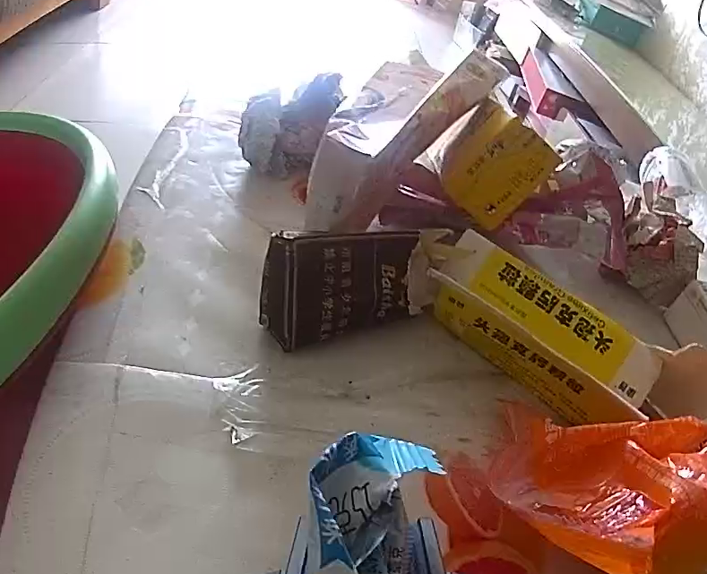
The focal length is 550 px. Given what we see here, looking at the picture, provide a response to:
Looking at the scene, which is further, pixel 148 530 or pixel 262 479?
pixel 262 479

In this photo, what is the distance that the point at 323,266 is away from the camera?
0.220 m

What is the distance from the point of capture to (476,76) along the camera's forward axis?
0.922 ft

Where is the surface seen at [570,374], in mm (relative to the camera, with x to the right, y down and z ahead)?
(93, 35, 221)

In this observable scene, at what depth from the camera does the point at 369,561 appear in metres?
0.094

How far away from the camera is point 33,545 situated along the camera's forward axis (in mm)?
145

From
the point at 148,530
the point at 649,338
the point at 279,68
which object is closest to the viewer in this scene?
the point at 148,530

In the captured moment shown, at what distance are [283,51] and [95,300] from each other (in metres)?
1.763

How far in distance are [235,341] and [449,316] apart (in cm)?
9.7

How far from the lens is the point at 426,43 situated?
225.4cm

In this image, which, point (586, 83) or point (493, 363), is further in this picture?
point (586, 83)

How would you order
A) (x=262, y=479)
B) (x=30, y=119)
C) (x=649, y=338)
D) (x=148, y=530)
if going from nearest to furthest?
(x=148, y=530) < (x=262, y=479) < (x=30, y=119) < (x=649, y=338)

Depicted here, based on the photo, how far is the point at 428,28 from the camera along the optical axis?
8.152 ft

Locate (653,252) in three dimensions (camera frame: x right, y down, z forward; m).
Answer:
(0.191, -0.030, 0.319)

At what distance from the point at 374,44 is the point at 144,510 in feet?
7.129

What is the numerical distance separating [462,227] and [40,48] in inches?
71.64

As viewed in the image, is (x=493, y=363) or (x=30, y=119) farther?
(x=30, y=119)

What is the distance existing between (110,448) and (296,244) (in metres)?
0.103

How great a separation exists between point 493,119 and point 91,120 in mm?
1216

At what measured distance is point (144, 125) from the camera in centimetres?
122.0

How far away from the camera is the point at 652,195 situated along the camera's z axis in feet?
1.173

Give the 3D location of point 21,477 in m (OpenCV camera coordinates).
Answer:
(-0.119, 0.061, 0.162)

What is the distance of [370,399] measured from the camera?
223mm
